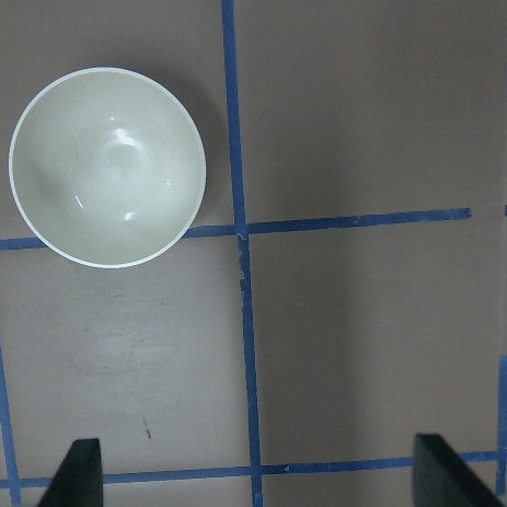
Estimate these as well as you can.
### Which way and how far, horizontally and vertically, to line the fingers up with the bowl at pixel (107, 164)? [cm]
left: 10.8 centimeters / up: 11.5 centimeters

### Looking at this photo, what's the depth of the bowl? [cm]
roughly 45.5 centimeters

